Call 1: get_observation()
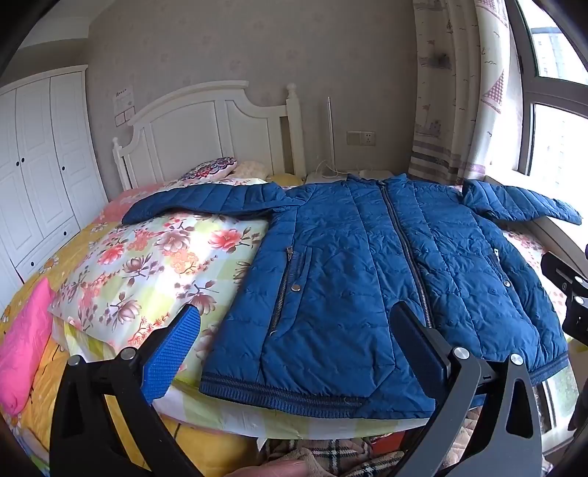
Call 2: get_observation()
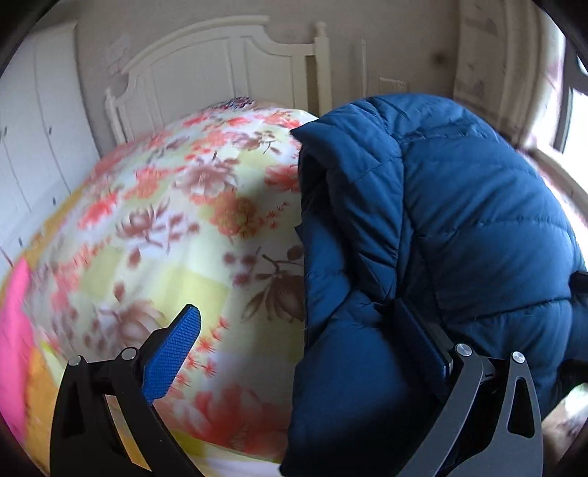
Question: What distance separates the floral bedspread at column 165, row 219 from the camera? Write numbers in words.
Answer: twenty centimetres

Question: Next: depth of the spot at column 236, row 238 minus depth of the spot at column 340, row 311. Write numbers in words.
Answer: ten centimetres

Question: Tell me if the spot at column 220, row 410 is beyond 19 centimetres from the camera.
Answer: no

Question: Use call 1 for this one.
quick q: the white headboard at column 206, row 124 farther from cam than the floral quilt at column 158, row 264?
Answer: yes

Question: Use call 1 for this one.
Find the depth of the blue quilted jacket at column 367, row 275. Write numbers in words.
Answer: thirty-one centimetres

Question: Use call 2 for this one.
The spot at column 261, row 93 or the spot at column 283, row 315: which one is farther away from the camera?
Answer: the spot at column 261, row 93

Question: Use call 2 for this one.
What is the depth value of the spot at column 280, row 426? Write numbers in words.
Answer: ten centimetres

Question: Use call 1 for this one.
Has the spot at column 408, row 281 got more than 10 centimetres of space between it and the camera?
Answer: yes

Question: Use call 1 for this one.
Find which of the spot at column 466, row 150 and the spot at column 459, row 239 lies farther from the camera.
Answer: the spot at column 466, row 150

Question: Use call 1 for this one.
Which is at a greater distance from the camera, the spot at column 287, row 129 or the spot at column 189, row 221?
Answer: the spot at column 287, row 129

